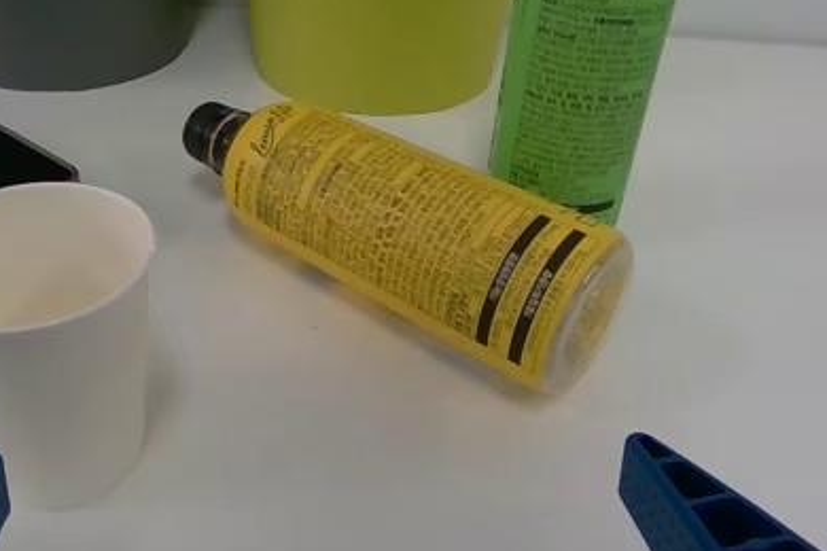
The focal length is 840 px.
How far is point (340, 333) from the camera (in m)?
0.332
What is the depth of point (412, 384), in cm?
30.9
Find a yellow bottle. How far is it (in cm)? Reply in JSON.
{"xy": [535, 293], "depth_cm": 27.3}
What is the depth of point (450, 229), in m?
0.294
